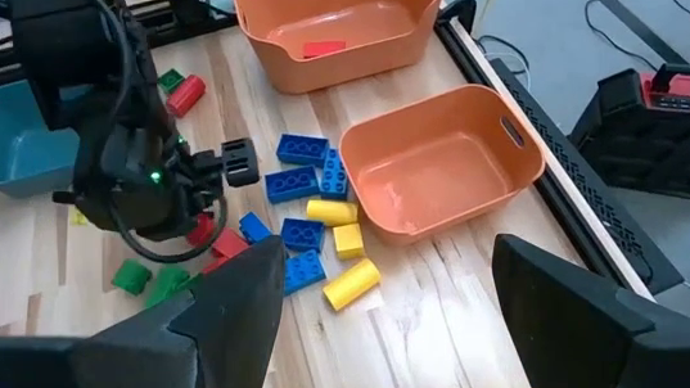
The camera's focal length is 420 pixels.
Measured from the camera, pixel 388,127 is 50.4cm away.
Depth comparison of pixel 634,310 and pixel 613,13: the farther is pixel 613,13.
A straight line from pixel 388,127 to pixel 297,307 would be 23.4cm long.
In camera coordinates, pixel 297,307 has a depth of 46.6cm.
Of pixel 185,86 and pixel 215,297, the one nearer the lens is pixel 215,297.
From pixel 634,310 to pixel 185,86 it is 63.2cm.
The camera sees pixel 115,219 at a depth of 31.2cm.
